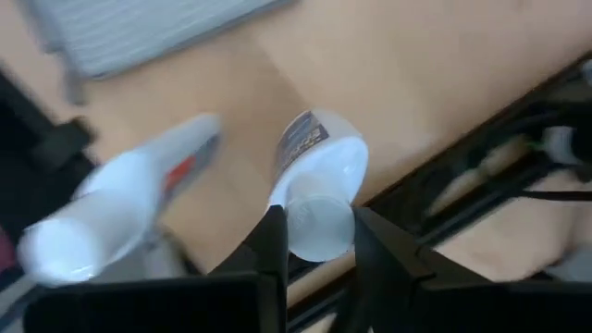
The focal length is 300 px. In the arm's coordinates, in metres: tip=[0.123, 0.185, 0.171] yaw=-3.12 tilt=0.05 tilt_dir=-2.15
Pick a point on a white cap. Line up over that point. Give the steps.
White cap: at (72, 243)
Spot straight below the gripper: (325, 220)
Error right in the picture ≈ -0.091 m
Error up in the picture ≈ -0.008 m
Picture right, in the arm's axes = (cos(yaw), sin(yaw)) = (cos(-3.12), sin(-3.12)) = (-1.000, -0.022)
Picture up, in the arm's axes = (-sin(yaw), cos(yaw)) = (0.022, -1.000)
Move = error right × picture right + error up × picture up = -0.091 × (-1.000, -0.022) + (-0.008) × (0.022, -1.000) = (0.091, 0.010) m
New position = tip + move = (0.123, 0.185) + (0.091, 0.010) = (0.214, 0.195) m
Distance to move = √(0.091² + 0.010²) = 0.092 m
Already lined up (within 0.02 m)? 0.092 ≥ 0.02, so no
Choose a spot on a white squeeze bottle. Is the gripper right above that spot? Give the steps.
White squeeze bottle: at (91, 232)
Spot straight below the gripper: (325, 220)
Error right in the picture ≈ -0.088 m
Error up in the picture ≈ -0.006 m
Picture right, in the arm's axes = (cos(yaw), sin(yaw)) = (cos(-3.12), sin(-3.12)) = (-1.000, -0.022)
Picture up, in the arm's axes = (-sin(yaw), cos(yaw)) = (0.022, -1.000)
Move = error right × picture right + error up × picture up = -0.088 × (-1.000, -0.022) + (-0.006) × (0.022, -1.000) = (0.088, 0.008) m
New position = tip + move = (0.123, 0.185) + (0.088, 0.008) = (0.211, 0.193) m
Distance to move = √(0.088² + 0.008²) = 0.088 m
Lined up (within 0.02 m)? 0.088 ≥ 0.02, so no
